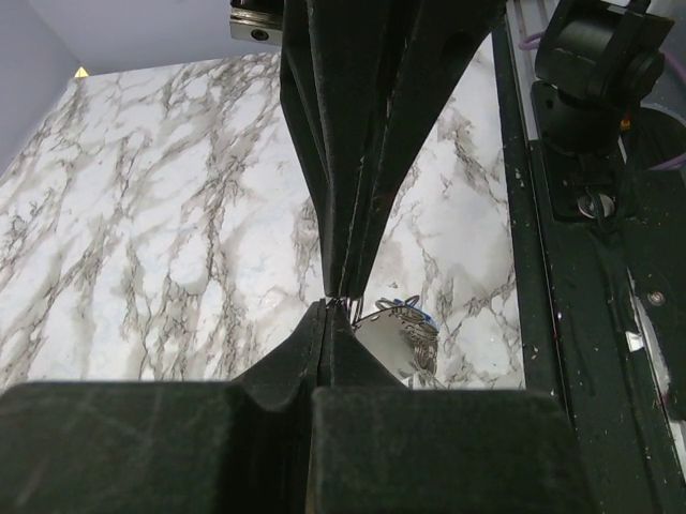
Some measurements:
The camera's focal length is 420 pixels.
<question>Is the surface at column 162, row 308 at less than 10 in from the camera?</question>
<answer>No.</answer>
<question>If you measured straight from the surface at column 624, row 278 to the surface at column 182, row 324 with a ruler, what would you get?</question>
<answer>About 16.0 in.</answer>
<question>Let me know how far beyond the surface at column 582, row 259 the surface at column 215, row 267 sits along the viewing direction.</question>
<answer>About 3.1 in.</answer>
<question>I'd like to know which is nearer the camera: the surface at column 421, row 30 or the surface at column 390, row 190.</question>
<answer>The surface at column 421, row 30.</answer>
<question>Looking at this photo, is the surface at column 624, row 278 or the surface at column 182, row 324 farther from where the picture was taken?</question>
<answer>The surface at column 182, row 324.</answer>
